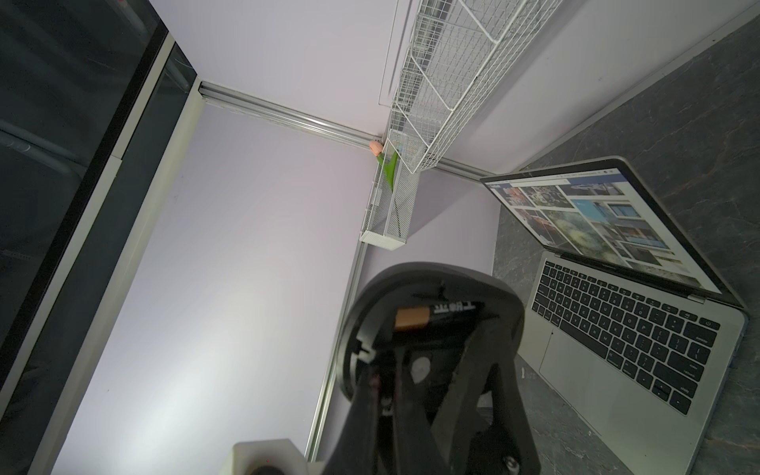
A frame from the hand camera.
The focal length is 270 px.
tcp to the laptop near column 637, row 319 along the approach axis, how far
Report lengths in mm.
approximately 212 millimetres
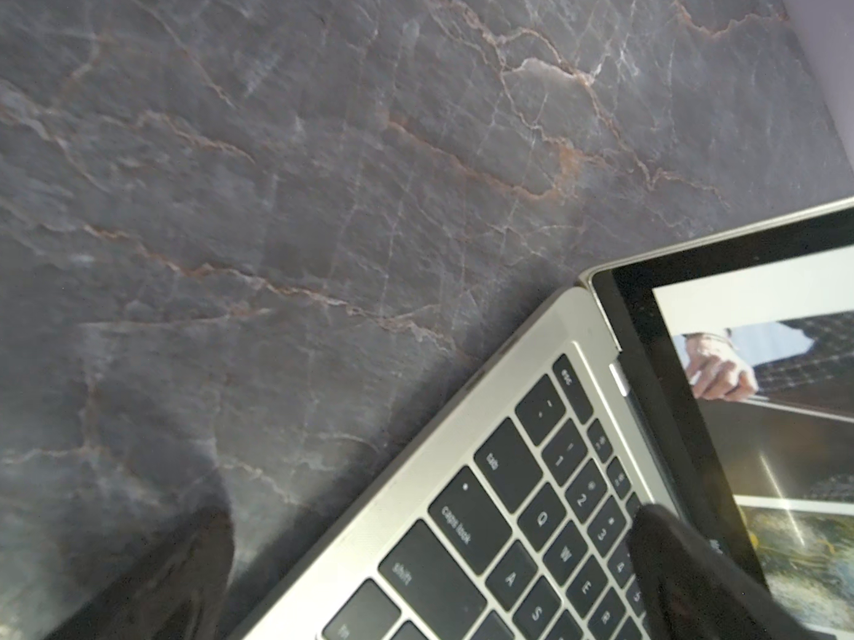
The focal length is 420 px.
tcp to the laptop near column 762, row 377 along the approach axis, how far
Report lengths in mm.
approximately 42 millimetres
